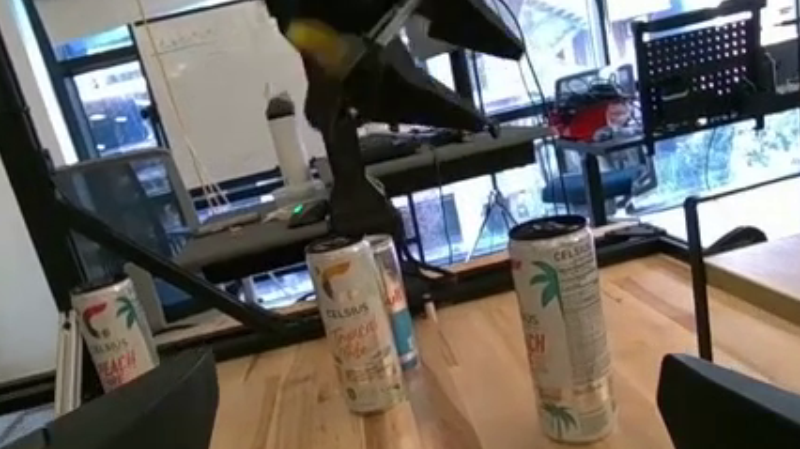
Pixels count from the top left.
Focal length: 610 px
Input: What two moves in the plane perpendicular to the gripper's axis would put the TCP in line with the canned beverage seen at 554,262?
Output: Right 91 millimeters / down 78 millimeters.
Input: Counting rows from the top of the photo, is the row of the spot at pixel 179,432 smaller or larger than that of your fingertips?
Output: Larger.
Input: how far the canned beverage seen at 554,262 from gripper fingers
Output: Approximately 301 millimeters.
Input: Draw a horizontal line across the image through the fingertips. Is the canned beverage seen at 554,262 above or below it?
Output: Above.
